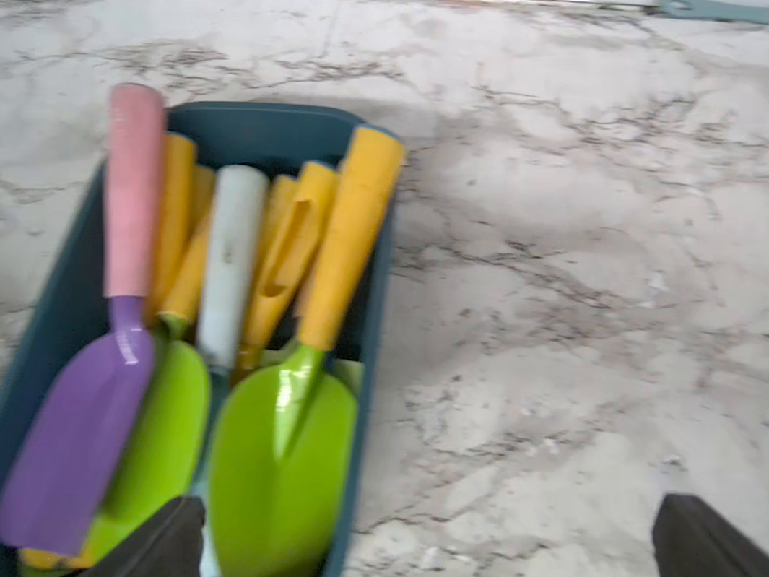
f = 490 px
What is the depth gap between the gripper fingertips and the purple shovel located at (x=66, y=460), along the approach direction only?
A) 147 mm B) 82 mm C) 264 mm D) 472 mm
B

Give me the side offset to the purple shovel, measured from the fingertips.
A) left by 149 mm B) right by 149 mm
A

